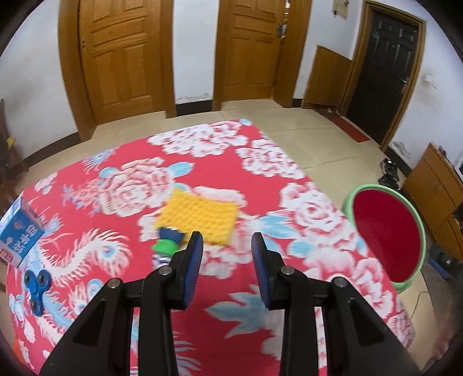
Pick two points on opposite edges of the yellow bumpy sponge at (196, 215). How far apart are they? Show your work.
Actual span ≈ 8.4 cm
Endpoints: (162, 206), (235, 226)
Span in pixels = √((235 - 162)² + (226 - 206)²) = 76 px
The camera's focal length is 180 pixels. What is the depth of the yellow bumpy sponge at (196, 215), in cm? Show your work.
Depth = focal length × actual span / span in pixels = 180 × 8.4 / 76 = 19.9 cm
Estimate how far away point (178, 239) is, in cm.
16.5
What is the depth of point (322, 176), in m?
1.115
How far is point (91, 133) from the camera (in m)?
1.283
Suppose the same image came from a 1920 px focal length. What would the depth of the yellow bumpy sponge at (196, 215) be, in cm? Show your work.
Depth = focal length × actual span / span in pixels = 1920 × 8.4 / 76 = 212.2 cm
